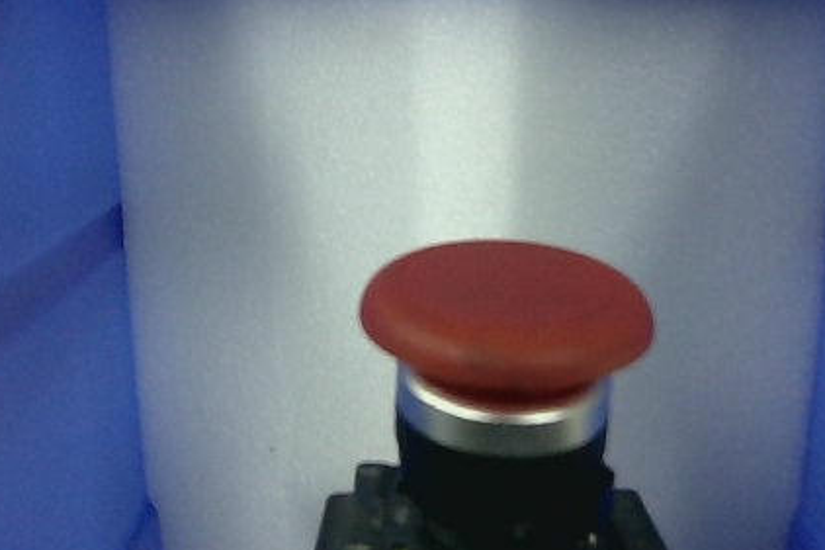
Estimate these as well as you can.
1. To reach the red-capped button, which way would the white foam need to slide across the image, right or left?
right
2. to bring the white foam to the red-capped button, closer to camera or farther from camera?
closer
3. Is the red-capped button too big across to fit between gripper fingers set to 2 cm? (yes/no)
yes
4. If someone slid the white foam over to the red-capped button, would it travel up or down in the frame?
down
